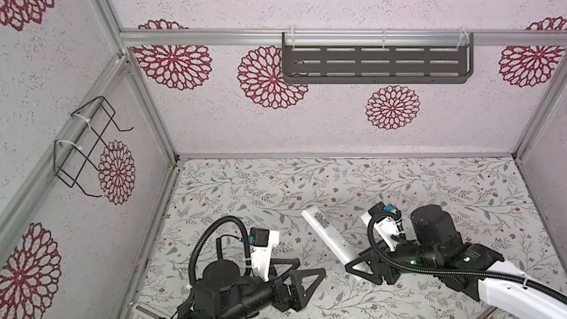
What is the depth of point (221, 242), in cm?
68.2
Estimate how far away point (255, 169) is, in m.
1.206
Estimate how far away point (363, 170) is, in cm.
119.7
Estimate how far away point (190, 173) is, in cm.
119.3
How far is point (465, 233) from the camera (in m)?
1.046
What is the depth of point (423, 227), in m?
0.627
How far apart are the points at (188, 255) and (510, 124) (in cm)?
106.3
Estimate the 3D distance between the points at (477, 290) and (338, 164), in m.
0.717
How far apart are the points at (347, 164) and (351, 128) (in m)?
0.118
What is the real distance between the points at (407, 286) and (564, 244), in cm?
50.9
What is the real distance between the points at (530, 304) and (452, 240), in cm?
15.5
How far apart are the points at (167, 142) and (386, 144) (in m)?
0.730
